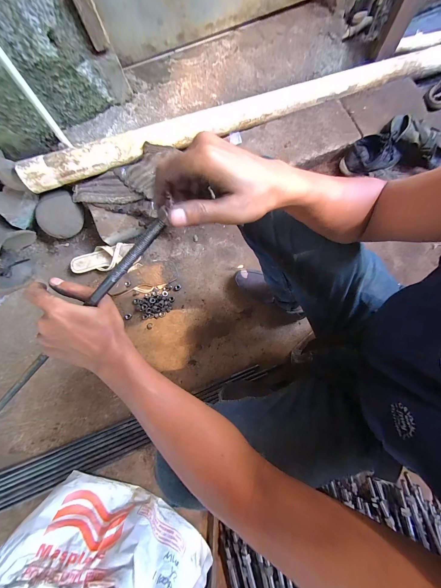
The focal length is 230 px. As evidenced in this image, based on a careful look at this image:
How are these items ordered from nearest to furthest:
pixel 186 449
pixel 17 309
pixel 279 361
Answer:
pixel 186 449
pixel 279 361
pixel 17 309

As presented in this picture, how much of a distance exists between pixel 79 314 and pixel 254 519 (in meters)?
0.28

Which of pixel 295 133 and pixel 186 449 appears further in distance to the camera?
pixel 295 133

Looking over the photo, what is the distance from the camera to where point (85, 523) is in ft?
1.82

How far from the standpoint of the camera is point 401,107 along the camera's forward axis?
88.9 cm

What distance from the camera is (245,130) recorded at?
0.86m

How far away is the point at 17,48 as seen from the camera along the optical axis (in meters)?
0.65

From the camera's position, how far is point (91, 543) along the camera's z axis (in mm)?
524

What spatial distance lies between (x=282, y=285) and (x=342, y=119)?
742 mm

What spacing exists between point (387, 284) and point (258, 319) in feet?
1.37

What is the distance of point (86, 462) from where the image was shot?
26.75 inches

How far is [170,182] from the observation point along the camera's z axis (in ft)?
0.70

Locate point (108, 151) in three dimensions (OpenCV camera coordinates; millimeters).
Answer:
(-361, -462, 795)

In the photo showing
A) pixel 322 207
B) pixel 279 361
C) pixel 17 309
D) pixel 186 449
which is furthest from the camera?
pixel 17 309

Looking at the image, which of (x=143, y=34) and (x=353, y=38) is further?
(x=353, y=38)

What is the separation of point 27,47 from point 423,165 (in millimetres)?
1297

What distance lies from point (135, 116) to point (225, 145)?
2.864 ft

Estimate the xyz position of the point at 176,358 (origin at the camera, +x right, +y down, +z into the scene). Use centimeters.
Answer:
(-14.1, 22.3, 76.3)

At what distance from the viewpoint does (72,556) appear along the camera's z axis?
1.644 feet

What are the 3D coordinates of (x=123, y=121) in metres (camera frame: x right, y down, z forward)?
(-0.336, -0.600, 0.858)

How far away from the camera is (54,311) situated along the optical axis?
25.8 centimetres

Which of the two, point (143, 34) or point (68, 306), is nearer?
point (68, 306)

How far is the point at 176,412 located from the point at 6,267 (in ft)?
3.09
